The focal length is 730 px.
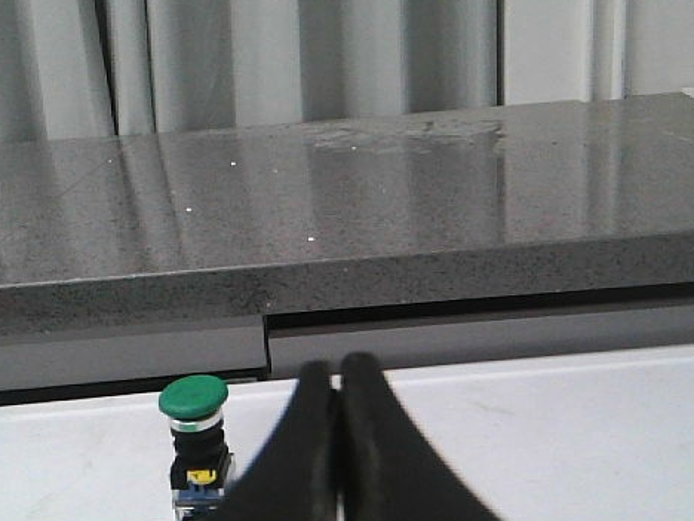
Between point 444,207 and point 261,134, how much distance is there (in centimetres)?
47.7

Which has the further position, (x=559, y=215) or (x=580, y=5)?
(x=580, y=5)

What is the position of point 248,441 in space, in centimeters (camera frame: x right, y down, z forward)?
(-6.6, 12.0, 49.5)

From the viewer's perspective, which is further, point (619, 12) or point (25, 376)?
point (619, 12)

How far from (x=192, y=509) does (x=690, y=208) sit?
43.5 cm

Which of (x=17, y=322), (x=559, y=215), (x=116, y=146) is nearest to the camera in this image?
(x=17, y=322)

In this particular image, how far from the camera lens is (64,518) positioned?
0.435 m

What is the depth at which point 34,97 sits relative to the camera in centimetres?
110.6

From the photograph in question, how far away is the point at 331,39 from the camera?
1.108 metres

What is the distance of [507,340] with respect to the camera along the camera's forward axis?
573mm

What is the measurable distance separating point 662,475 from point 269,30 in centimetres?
85.3

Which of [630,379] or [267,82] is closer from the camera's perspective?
[630,379]

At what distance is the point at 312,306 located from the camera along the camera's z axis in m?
0.538

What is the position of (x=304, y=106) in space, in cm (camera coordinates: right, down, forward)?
(-6.5, -23.6, 110.4)

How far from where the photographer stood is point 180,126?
1.111 metres

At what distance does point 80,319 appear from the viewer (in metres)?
0.529

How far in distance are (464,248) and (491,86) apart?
660 millimetres

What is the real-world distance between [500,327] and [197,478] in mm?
264

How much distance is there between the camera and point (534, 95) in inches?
44.23

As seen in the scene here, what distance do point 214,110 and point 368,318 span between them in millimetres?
679

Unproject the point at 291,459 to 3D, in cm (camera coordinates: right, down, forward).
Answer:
(-0.6, 2.2, 8.4)

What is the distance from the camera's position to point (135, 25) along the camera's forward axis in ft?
3.429

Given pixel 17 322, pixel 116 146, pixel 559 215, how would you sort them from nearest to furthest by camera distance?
pixel 17 322
pixel 559 215
pixel 116 146
